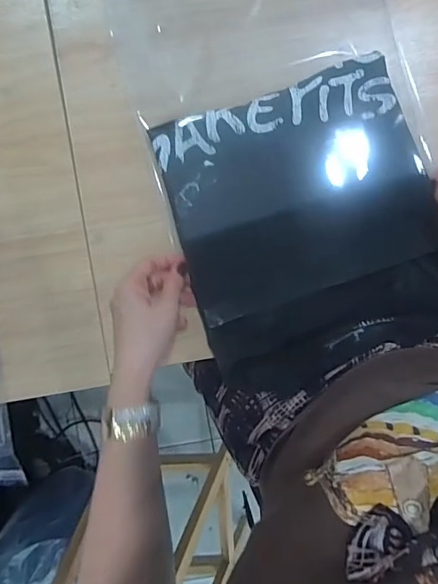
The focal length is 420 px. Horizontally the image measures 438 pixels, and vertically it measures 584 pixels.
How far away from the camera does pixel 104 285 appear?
510mm

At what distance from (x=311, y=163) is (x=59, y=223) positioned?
29.0cm

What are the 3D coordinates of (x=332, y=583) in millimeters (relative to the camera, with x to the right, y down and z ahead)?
(57, 135, 228)

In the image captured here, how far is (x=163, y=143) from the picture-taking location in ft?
1.454

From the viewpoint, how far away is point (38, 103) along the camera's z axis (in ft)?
1.560

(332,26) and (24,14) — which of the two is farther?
(24,14)

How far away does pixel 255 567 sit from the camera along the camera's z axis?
25.7cm

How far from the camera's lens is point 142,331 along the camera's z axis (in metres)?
0.426

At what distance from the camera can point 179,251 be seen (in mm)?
472

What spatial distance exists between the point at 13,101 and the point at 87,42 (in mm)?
106

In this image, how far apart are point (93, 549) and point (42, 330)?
0.738 ft

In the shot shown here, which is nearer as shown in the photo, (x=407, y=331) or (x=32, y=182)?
(x=407, y=331)

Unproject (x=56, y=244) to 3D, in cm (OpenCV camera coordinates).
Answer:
(-17.7, -6.0, 50.3)

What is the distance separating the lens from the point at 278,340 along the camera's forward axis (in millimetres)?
457

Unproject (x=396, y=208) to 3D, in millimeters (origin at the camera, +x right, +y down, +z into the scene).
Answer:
(184, -87, 408)

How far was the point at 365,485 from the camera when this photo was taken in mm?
261

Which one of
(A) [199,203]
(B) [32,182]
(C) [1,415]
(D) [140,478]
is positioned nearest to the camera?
(D) [140,478]

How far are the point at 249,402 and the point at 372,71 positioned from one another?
1.231 ft

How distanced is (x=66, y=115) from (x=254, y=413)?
1.272 feet

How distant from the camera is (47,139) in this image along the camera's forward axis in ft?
1.580

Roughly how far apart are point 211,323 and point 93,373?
0.472 feet

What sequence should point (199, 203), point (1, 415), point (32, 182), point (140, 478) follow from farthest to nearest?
point (1, 415)
point (32, 182)
point (199, 203)
point (140, 478)
